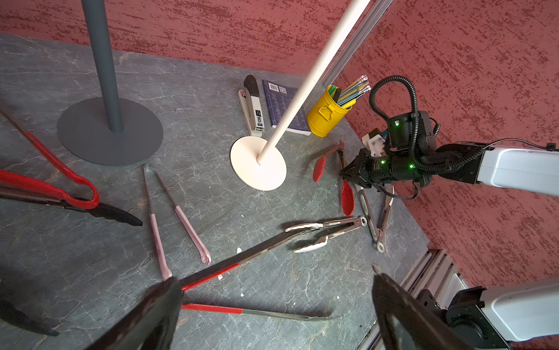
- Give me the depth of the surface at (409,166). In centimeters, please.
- 38.4 cm.
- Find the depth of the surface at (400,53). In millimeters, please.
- 653 mm.
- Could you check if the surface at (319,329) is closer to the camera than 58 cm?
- Yes.
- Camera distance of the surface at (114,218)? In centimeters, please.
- 27.4 cm.
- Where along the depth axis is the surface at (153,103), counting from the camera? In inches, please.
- 15.9 in.
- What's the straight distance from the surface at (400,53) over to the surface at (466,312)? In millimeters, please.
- 681 mm.
